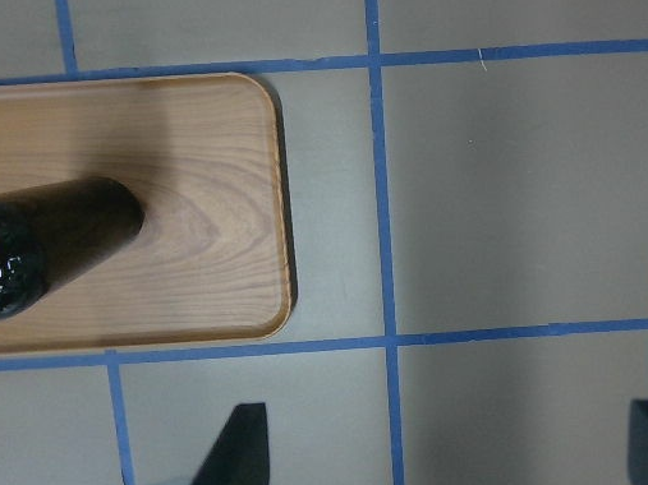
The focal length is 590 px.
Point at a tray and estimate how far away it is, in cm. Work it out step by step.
Location: (188, 143)
Opposite edges: (125, 80), (140, 344)
Apparent size = sqrt((140 - 125)**2 + (344 - 80)**2) = 264 px
Physical size ~ 22.4 cm
Depth = focal length * physical size / apparent size = 590 * 22.4 / 264 = 50.1 cm
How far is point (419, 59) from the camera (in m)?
0.479
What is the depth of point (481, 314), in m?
0.516
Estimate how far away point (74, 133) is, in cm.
48.0
